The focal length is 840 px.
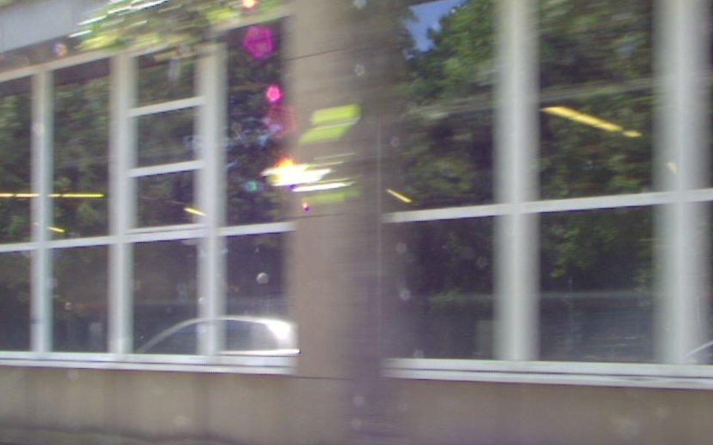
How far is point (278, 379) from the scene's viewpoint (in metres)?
7.20

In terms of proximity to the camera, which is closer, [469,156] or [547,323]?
[547,323]

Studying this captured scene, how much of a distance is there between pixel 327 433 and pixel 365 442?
0.34 m

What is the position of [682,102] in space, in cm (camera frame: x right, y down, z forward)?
(222, -77, 594)

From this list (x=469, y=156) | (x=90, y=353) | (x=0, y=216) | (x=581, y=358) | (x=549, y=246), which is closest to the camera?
(x=549, y=246)

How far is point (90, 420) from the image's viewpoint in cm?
826

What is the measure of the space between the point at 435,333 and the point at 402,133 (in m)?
4.72

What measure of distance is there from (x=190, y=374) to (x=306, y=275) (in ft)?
5.81

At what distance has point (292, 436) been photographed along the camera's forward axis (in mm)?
6635

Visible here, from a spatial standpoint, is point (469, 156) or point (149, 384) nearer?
point (149, 384)

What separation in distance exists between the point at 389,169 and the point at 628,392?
11.4 feet

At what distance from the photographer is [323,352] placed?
6.57 meters

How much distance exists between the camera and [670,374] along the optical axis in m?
5.82

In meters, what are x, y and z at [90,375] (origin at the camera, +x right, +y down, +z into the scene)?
(-2.70, 1.48, 8.31)

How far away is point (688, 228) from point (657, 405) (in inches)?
46.4

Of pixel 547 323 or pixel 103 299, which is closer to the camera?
pixel 547 323

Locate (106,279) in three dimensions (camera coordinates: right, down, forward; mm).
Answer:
(-2664, 580, 8863)

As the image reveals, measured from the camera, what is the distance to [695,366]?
573 cm

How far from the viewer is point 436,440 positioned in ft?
20.9

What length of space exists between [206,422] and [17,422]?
2.65m

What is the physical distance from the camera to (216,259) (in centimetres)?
783

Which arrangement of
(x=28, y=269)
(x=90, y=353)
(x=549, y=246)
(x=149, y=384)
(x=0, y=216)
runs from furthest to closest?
(x=0, y=216) → (x=28, y=269) → (x=90, y=353) → (x=149, y=384) → (x=549, y=246)

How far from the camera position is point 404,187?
304cm
